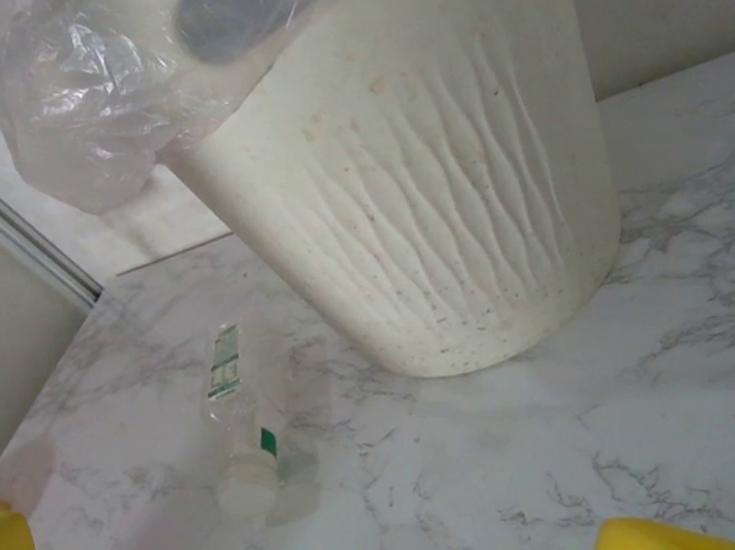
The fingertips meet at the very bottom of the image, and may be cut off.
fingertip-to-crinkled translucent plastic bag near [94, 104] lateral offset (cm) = left 9
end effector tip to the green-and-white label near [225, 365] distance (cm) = 35
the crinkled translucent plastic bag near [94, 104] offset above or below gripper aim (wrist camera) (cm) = up 6
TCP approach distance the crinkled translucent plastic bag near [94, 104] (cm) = 17
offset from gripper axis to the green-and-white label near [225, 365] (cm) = left 7, then down 14
